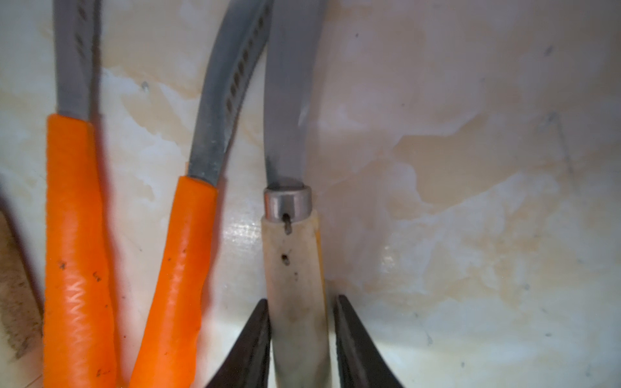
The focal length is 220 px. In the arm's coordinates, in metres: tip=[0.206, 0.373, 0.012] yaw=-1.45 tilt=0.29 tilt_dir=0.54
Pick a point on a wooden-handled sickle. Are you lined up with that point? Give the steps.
Wooden-handled sickle: pixel (292, 269)
Going straight down, the gripper lands at: (305, 312)
Error right in the picture ≈ -0.004 m
Error up in the picture ≈ 0.028 m
Picture right, in the arm's axes = (cos(yaw), sin(yaw)) = (cos(-1.45), sin(-1.45)) = (0.121, -0.993)
Picture up, in the arm's axes = (-sin(yaw), cos(yaw)) = (0.993, 0.121)
Move = error right × picture right + error up × picture up = -0.004 × (0.121, -0.993) + 0.028 × (0.993, 0.121) = (0.027, 0.007) m
Target = tip + move = (0.206, 0.373) + (0.027, 0.007) = (0.233, 0.380) m
Length of the move = √(0.027² + 0.007²) = 0.028 m
Lined up (within 0.02 m)? 0.028 ≥ 0.02, so no
